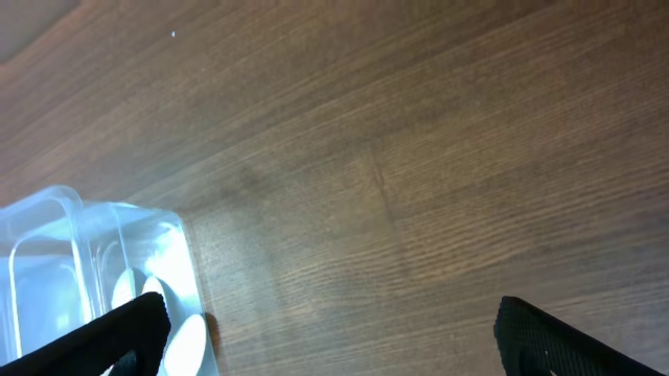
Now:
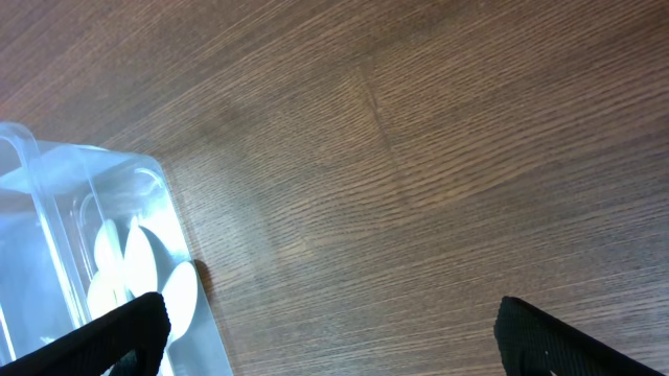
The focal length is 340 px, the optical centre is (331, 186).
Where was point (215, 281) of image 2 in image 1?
[223, 335]
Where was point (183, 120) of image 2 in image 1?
[207, 181]
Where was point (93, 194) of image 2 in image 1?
[120, 243]
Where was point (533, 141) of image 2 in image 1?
[524, 226]
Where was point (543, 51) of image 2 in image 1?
[532, 147]
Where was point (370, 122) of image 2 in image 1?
[377, 198]
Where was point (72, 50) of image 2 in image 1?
[115, 112]
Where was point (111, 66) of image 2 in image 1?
[148, 128]
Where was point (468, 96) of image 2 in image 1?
[466, 181]
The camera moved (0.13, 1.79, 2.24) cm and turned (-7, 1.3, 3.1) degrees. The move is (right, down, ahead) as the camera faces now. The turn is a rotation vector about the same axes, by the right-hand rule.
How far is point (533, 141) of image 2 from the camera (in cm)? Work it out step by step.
Match in image 1: (524, 226)
Lens distortion: small
Corrected for the turn = (524, 226) rotated by (7, -1.3, -3.1) degrees = (514, 174)
Shift in y = 174 - 141 = 33 px
Pixels from centre = 174 - 186 = -12 px
Depth = (focal length * move down - pixels from centre * move ahead) / shift = (340 * 1.79 - (-12) * 2.24) / 33 = (608.6 - (-26.88)) / 33 = 635.48 / 33 = 19.3 cm
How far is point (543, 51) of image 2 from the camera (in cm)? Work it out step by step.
Match in image 1: (532, 147)
Lens distortion: small
Corrected for the turn = (532, 147) rotated by (7, -1.3, -3.1) degrees = (523, 94)
Shift in y = 94 - 51 = 43 px
Pixels from centre = 94 - 186 = -92 px
Depth = (focal length * move down - pixels from centre * move ahead) / shift = (340 * 1.79 - (-92) * 2.24) / 43 = (608.6 - (-206.08)) / 43 = 814.68 / 43 = 18.9 cm
